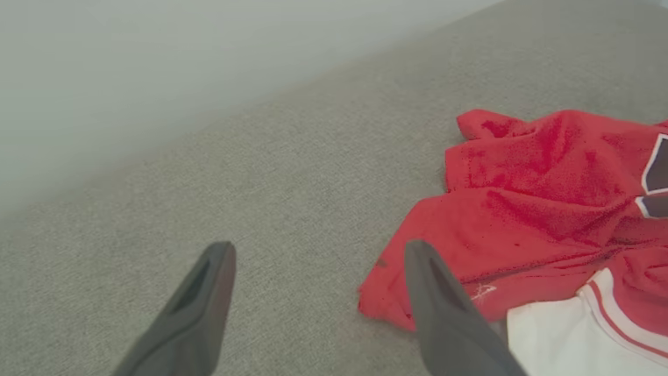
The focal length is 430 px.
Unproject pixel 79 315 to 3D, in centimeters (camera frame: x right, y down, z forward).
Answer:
(-16.5, 8.2, 27.1)

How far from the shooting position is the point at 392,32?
28.28 inches

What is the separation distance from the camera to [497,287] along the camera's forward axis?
0.794 ft

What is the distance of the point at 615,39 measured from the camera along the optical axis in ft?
1.565

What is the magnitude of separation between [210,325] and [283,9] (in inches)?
22.47

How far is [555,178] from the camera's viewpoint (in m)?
0.279

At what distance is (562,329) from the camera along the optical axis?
232 mm

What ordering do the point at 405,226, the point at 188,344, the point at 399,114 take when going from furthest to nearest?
1. the point at 399,114
2. the point at 405,226
3. the point at 188,344

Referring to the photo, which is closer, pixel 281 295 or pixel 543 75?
pixel 281 295

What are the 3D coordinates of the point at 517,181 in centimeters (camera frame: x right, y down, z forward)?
(12.5, -0.4, 29.4)

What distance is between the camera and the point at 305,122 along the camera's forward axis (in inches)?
16.02

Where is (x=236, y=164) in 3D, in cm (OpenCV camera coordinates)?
(-8.3, -2.0, 36.9)

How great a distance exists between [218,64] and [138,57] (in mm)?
101

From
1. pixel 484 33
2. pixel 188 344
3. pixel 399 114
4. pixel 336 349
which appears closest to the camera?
pixel 188 344

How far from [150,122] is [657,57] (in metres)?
0.591

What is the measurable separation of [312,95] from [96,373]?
1.029 feet

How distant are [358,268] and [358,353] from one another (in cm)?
5.7

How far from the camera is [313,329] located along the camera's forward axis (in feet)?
0.823

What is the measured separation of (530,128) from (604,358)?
0.164 m

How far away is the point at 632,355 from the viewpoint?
218mm

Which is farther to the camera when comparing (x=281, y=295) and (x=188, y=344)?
(x=281, y=295)

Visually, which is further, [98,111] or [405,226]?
[98,111]

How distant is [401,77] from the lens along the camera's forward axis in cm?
45.0
